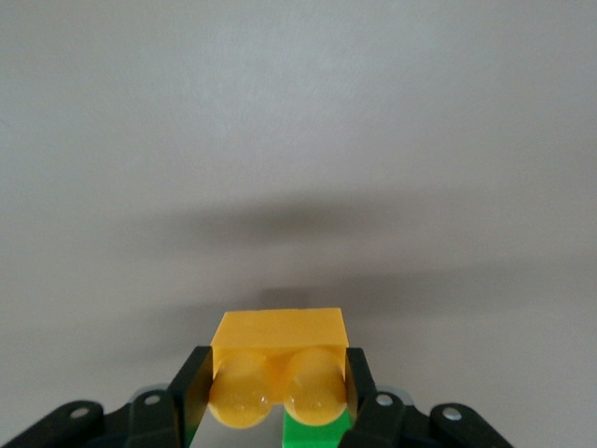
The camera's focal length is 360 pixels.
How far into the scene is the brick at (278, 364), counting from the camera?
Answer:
roughly 157 mm
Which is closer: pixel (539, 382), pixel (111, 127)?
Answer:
pixel (111, 127)
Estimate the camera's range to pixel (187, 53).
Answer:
roughly 225 mm
